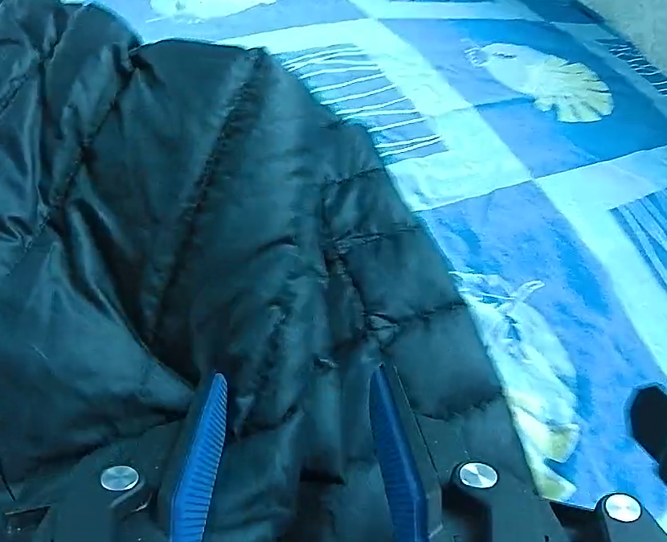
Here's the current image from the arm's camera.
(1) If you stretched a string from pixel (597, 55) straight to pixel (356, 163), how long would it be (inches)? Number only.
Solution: 16.5
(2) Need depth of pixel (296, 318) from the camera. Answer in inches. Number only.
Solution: 5.9
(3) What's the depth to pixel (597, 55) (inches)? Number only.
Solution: 18.0
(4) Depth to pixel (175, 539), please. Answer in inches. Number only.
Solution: 2.5
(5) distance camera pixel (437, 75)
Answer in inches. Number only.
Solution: 14.6
